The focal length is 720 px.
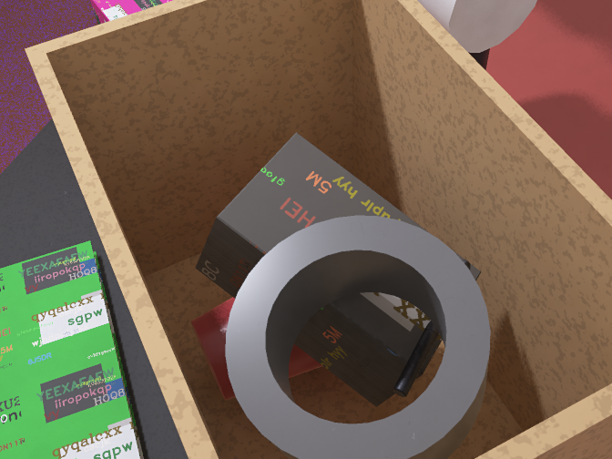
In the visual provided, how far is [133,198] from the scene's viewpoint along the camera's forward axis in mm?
490

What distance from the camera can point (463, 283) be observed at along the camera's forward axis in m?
0.30

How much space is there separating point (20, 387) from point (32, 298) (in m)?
0.07

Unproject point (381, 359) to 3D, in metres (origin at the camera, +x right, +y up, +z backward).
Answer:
(0.039, -0.067, -0.374)

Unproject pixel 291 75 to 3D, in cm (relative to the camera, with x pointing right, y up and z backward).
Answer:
(-0.9, 10.1, -47.3)

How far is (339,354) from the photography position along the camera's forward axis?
39.5 centimetres

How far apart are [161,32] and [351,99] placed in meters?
0.16

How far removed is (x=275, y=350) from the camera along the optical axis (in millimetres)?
325

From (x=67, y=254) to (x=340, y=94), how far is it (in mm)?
241

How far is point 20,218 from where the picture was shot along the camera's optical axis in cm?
60.2

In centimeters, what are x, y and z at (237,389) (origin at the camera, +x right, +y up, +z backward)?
(-2.8, -6.6, -29.9)

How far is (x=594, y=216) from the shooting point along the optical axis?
306mm

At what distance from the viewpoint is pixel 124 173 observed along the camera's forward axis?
469mm

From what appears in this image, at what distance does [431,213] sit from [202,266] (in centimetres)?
15.3

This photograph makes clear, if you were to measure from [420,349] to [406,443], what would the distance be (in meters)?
0.09

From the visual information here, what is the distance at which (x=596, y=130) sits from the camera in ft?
2.05

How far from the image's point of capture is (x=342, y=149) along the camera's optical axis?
553mm

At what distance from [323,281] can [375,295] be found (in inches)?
1.81
